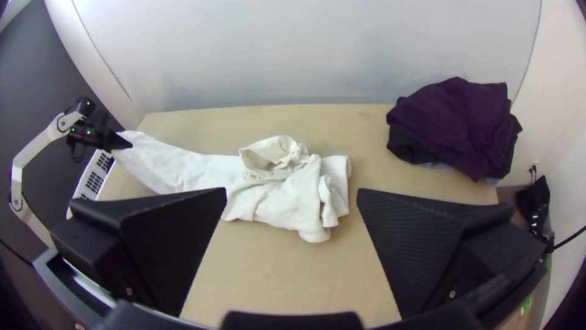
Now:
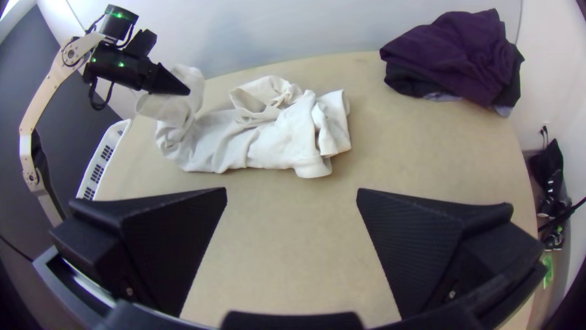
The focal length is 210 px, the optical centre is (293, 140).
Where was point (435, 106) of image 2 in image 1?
[429, 172]
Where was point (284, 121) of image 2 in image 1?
[292, 188]
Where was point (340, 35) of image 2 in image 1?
[346, 79]
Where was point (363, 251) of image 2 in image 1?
[351, 300]
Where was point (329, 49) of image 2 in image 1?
[333, 90]
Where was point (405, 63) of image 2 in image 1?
[408, 132]
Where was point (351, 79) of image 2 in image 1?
[354, 136]
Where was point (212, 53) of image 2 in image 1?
[215, 79]
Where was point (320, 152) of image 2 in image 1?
[323, 223]
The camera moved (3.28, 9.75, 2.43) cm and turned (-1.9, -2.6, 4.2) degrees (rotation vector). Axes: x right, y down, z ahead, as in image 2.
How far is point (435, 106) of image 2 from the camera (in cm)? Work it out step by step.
Match in image 1: (429, 172)
Lens distortion: too large to triangulate
Depth ≈ 31.8 cm
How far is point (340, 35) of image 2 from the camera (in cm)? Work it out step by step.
Match in image 1: (346, 79)
Lens distortion: too large to triangulate
Depth ≈ 56.6 cm
